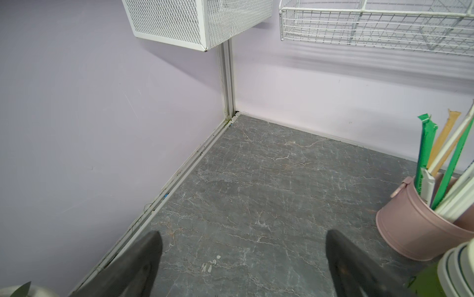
the pink straw cup at (415, 231) lateral side: right
the pink straw cup at (415, 231) depth value: 260 mm
